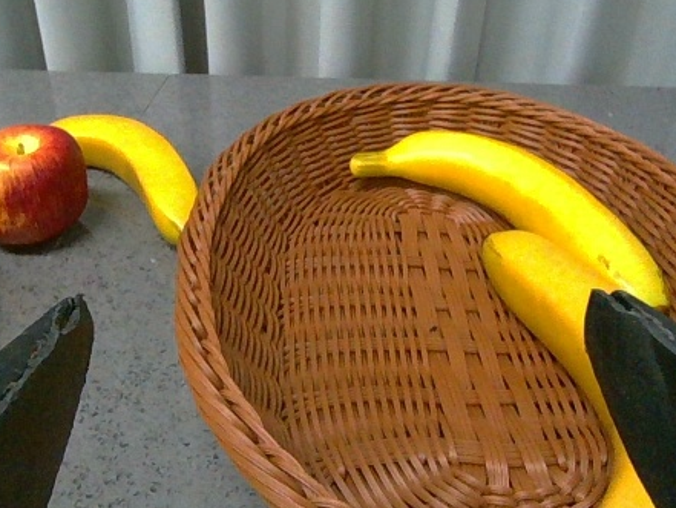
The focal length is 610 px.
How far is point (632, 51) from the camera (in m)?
0.621
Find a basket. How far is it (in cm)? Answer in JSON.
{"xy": [364, 375], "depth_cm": 27.7}
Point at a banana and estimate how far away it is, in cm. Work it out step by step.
Position in the image: (118, 145)
Edges: (120, 176), (160, 134)
Size in pixels = sqrt((160 - 120)^2 + (176 - 134)^2) = 58 px
True size: about 4.0 cm
Depth = focal length * true size / size in pixels = 610 * 4.0 / 58 = 42.1 cm
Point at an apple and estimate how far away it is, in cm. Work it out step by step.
Position in the image: (26, 186)
Edges: (17, 125), (34, 243)
Size in pixels = sqrt((34 - 17)^2 + (243 - 125)^2) = 119 px
True size: about 7.4 cm
Depth = focal length * true size / size in pixels = 610 * 7.4 / 119 = 37.9 cm
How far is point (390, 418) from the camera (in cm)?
25.7
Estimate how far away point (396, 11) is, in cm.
63.0
